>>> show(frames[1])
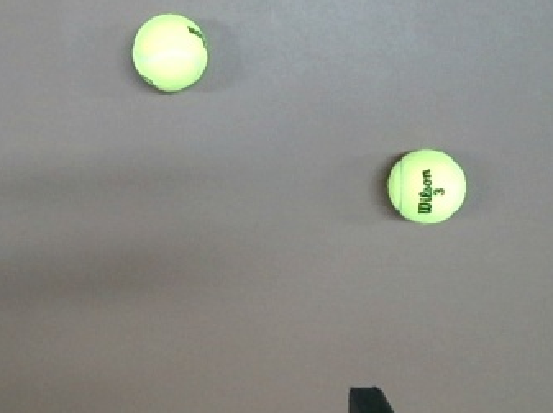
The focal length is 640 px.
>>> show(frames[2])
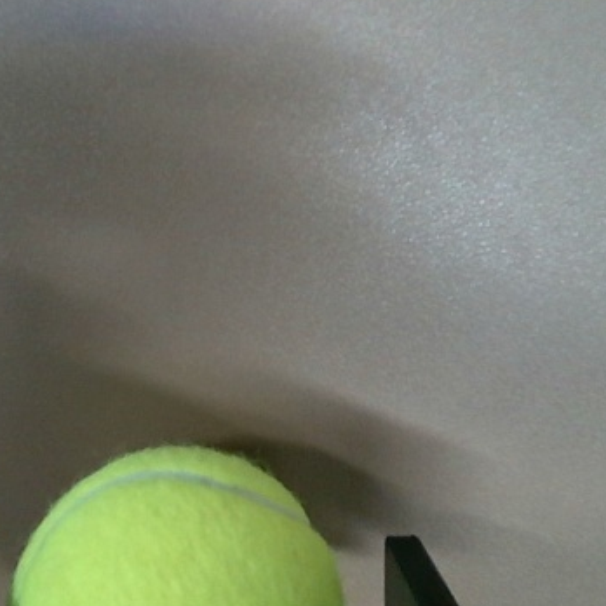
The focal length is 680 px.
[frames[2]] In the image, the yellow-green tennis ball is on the left.
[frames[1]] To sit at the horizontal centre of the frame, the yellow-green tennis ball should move right.
